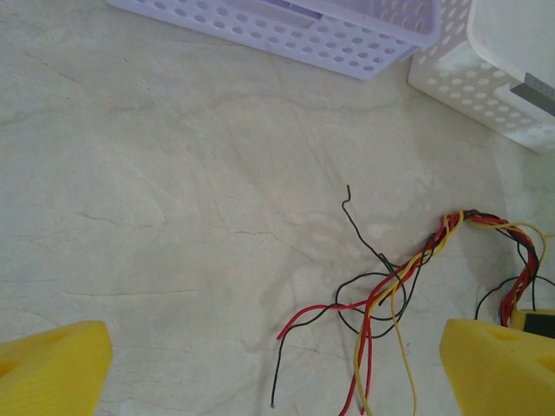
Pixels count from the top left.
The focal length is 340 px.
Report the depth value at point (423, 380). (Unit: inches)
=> 11.9
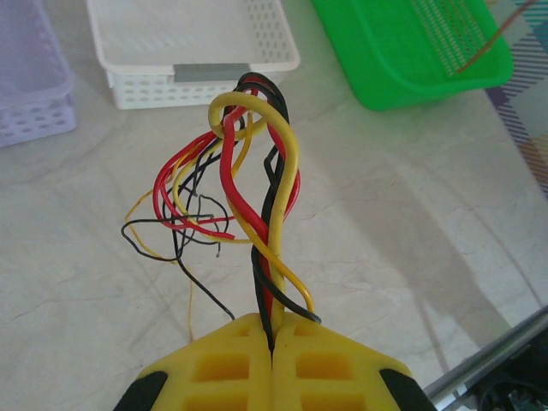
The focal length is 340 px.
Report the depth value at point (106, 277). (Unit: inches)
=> 12.6
